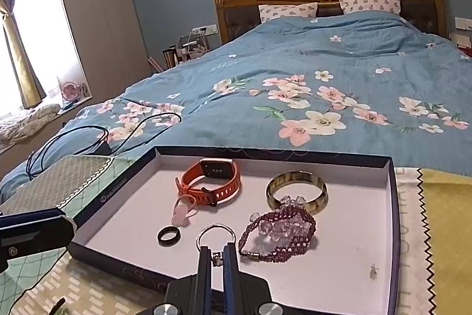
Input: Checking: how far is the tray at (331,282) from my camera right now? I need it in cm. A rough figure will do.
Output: About 20cm from the camera.
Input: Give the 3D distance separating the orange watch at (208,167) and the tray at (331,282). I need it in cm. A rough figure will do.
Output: My estimate is 20cm.
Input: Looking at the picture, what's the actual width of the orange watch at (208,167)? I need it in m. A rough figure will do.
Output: It's about 0.06m across.
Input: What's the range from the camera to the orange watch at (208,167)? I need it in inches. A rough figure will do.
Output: Roughly 14in.
